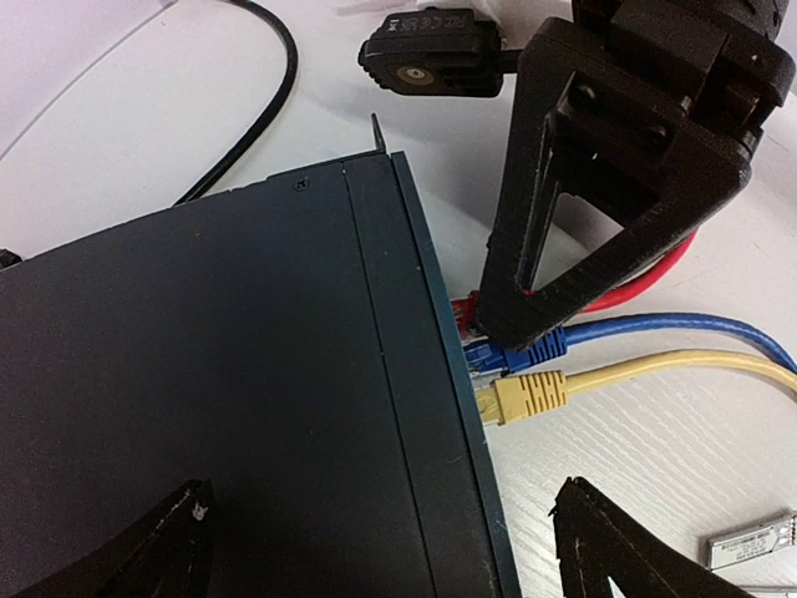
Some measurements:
What's the end-effector-frame vertical offset between the gripper's line and the yellow plug? A rough figure will do. Say it as you would aloud.
=> Up eleven millimetres
Looking at this frame, should the TCP go left to align with the yellow plug? Return a boolean.
=> False
How much distance separates the camera from the yellow plug? A rough figure will do. Say it as you would aloud.
=> One hundred fourteen millimetres
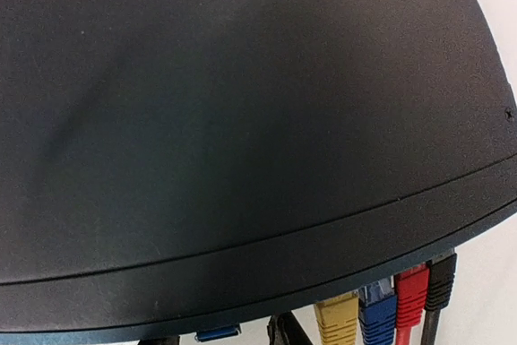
What's the end-effector-frame vertical offset between the gripper's line and the yellow plug at [337, 314]? A rough figure will do. Say it as you would aloud.
=> Up ten millimetres
Looking at this frame, should the TCP go left to align with the yellow plug at [337, 314]? Return a boolean.
=> False
How much distance separates the camera from the yellow plug at [337, 314]? A rough figure will do. Say it as you would aloud.
=> Eighty-four millimetres
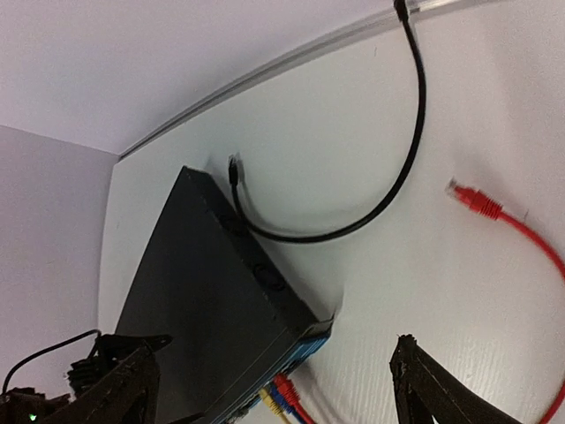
What's the end-effector-frame vertical offset between the gripper's line and the yellow plug? A rough figure will do. Say it as you would aloud.
=> Down one hundred eighty-four millimetres
Looking at this frame, should the TCP go left to align with the yellow plug? Return a boolean.
=> True
How much distance separates the camera from the yellow plug? A rough figure will do. Say it as you would aloud.
=> Two hundred fifty-nine millimetres
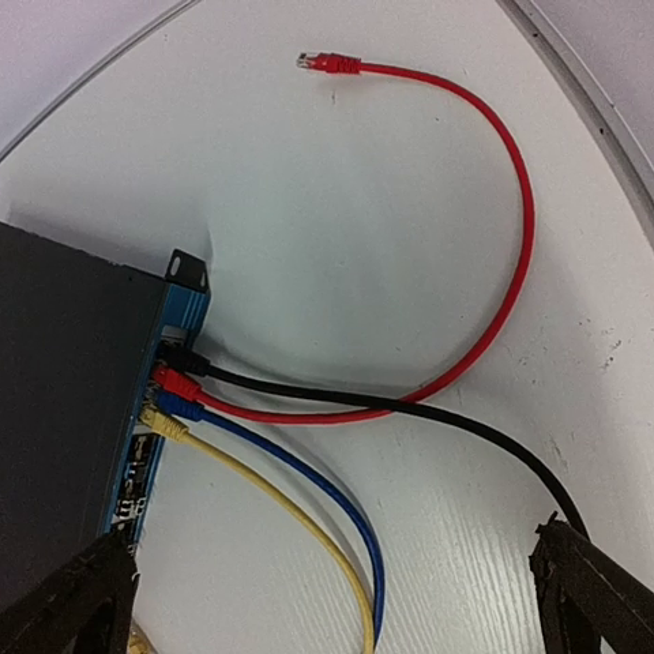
What's the end-effector-frame vertical offset between the gripper's line and the red plug at [337, 64]? A rough figure will do. Say it as you would aloud.
=> Up one hundred twenty-one millimetres
Looking at this frame, should the TCP go left to align with the yellow plug at [164, 425]? Return a boolean.
=> True
How much distance separates the camera from the red plug at [337, 64]? A rough figure will do. Say it as you would aloud.
=> Two hundred seventy-eight millimetres
